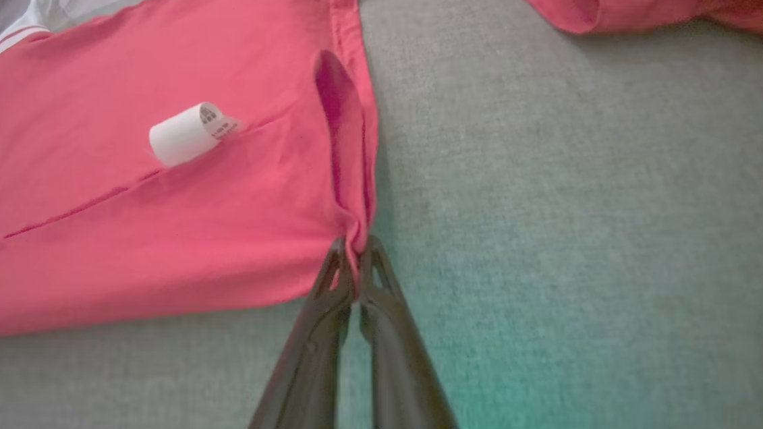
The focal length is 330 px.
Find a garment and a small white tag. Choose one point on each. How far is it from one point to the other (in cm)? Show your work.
Garment: pixel (76, 235), depth ≈ 16.1 cm
Small white tag: pixel (184, 136), depth ≈ 14.5 cm
Gap across the image ≈ 7.7 cm
Depth gap = 16.1 - 14.5 = 1.6 cm
Distance = √(gap across the image² + depth gap²) = √(7.7² + 1.6²) = 7.9 cm
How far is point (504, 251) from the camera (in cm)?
12.0
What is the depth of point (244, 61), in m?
0.187
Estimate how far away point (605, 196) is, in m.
0.120
